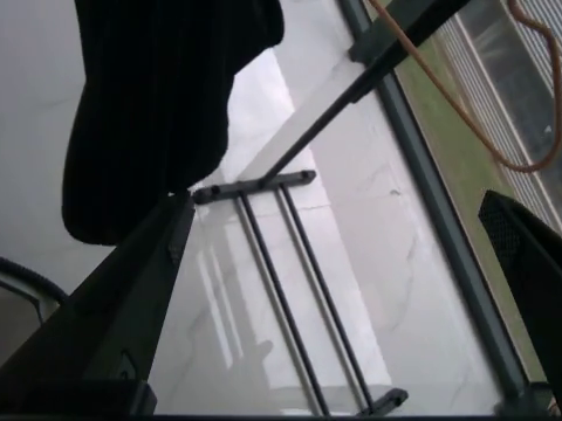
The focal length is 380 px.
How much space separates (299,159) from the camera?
118.4 centimetres

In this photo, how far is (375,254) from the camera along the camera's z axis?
1.201 meters

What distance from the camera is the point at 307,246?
1083 millimetres

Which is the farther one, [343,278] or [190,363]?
[343,278]

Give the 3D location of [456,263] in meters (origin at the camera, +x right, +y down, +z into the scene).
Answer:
(0.626, 0.190, 1.311)

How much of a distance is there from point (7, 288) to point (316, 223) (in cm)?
75.7

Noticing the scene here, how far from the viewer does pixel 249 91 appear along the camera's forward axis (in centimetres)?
118.2

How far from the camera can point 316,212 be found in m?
1.150

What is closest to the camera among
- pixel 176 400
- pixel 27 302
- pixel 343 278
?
pixel 27 302

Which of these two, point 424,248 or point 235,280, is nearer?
point 235,280

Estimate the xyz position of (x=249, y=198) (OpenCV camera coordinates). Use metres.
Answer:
(-0.084, -0.035, 1.057)

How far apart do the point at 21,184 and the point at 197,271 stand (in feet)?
1.363

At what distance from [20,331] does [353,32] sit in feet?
4.896

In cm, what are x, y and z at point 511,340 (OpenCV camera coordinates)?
(80.4, 45.6, 126.2)

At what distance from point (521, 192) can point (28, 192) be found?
4.479 ft

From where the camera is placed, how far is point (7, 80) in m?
0.891

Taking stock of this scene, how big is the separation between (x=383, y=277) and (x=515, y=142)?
62.1cm

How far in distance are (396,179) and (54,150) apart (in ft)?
3.455

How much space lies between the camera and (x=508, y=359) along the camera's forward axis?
4.053 ft

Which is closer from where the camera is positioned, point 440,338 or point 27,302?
point 27,302

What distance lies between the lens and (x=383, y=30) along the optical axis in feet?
4.526

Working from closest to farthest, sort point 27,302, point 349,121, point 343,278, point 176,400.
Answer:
point 27,302
point 176,400
point 343,278
point 349,121

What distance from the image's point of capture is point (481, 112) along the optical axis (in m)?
1.249
